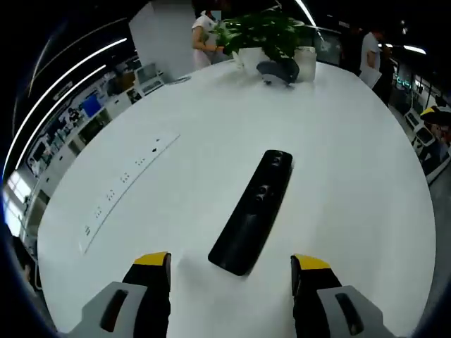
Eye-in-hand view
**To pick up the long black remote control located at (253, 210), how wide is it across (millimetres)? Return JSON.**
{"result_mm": 42}

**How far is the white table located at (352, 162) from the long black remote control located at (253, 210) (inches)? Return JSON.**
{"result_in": 7.4}

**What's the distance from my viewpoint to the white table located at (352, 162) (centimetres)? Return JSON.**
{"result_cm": 18.3}

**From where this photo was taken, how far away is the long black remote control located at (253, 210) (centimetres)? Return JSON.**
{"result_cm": 14.3}

